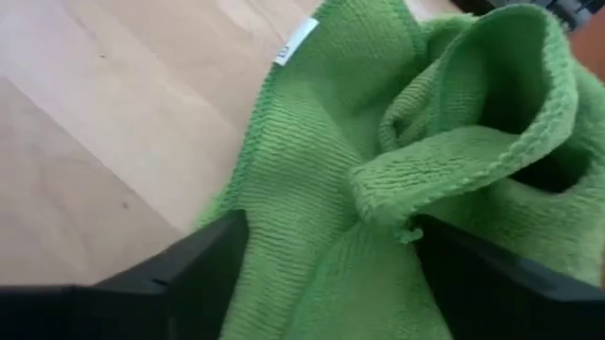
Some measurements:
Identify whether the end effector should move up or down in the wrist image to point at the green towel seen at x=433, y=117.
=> up
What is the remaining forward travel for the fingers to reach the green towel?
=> 1.2 cm
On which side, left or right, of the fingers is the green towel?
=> right
